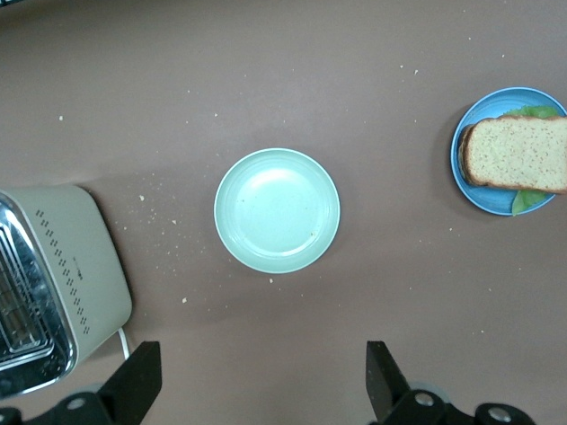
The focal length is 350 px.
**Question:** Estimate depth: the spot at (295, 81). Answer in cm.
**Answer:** It's 55.1 centimetres away.

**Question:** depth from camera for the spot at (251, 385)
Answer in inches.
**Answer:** I'd estimate 23.8 inches.

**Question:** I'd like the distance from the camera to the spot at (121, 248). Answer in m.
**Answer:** The spot at (121, 248) sits about 0.579 metres away.

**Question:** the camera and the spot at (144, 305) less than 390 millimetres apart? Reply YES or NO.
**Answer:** NO

